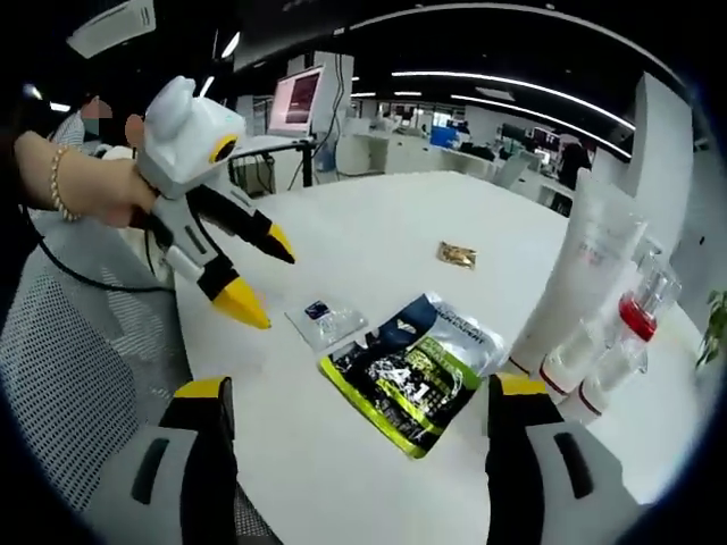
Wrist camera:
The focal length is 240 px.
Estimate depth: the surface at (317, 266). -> Roughly 12.7 inches from the viewpoint.
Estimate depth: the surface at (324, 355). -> Roughly 8.2 inches from the viewpoint.
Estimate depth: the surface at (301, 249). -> Roughly 14.1 inches from the viewpoint.
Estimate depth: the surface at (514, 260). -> Roughly 14.6 inches from the viewpoint.
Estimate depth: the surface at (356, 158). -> Roughly 140.4 inches from the viewpoint.
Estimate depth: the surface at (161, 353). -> Roughly 6.9 inches from the viewpoint.
